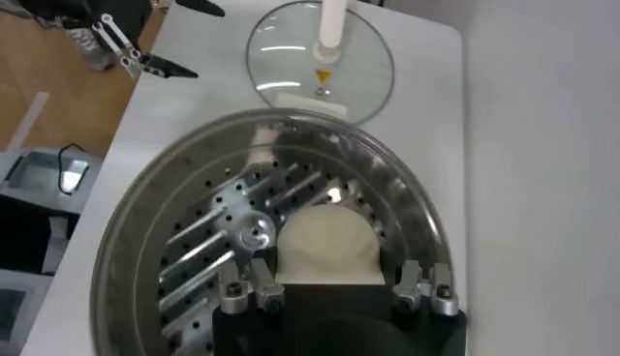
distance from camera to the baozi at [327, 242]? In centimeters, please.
22.8
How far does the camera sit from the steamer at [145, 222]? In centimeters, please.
30.7
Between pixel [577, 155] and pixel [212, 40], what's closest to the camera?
pixel [577, 155]
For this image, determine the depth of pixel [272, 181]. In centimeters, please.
36.1
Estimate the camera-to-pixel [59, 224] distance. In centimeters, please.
86.5
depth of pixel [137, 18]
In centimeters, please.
36.2
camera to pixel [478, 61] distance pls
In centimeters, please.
64.0
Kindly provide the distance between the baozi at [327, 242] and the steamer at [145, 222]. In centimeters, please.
19.1
